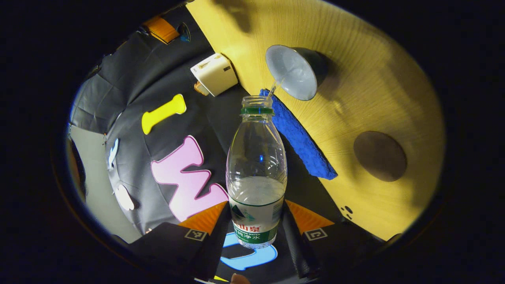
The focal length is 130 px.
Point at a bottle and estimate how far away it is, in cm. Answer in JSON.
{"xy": [257, 167], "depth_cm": 9.9}
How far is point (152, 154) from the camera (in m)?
0.52
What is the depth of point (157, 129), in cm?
55.9
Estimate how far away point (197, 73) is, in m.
0.44
